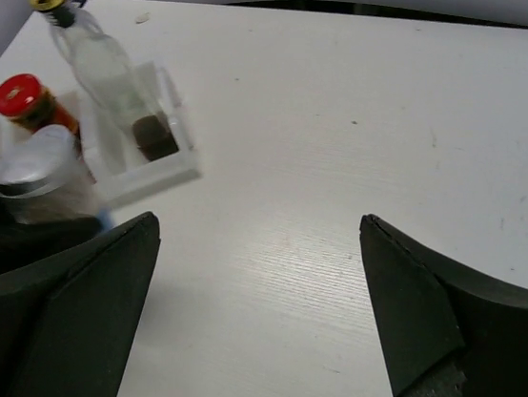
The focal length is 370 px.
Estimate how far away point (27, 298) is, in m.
0.07
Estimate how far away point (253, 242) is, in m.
0.49
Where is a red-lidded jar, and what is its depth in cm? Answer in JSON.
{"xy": [21, 99], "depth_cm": 47.3}
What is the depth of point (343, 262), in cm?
45.7
